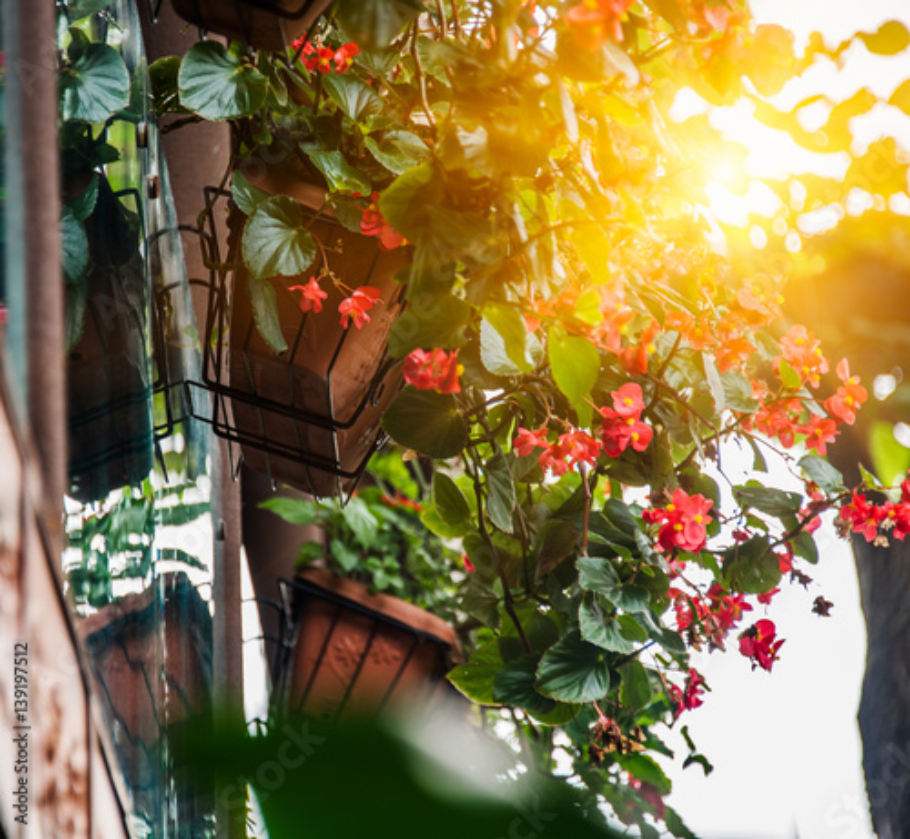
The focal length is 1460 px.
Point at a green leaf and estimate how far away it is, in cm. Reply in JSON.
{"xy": [219, 82], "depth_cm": 105.2}
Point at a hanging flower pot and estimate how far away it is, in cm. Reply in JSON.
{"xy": [315, 346], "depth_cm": 120.0}
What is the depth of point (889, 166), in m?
1.227
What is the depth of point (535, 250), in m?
0.960
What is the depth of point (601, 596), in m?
1.193
